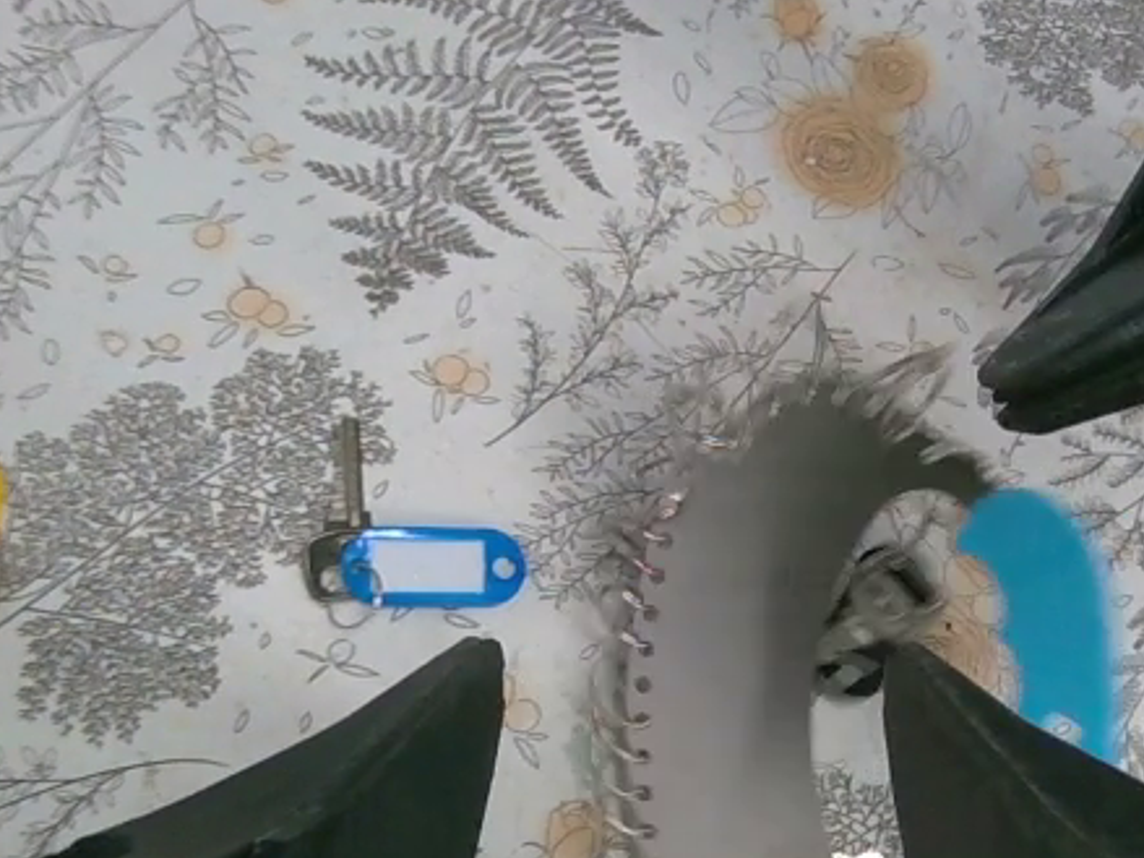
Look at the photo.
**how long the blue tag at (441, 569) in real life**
~4.8cm

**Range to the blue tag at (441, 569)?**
~27.7cm

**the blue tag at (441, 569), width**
~2.2cm

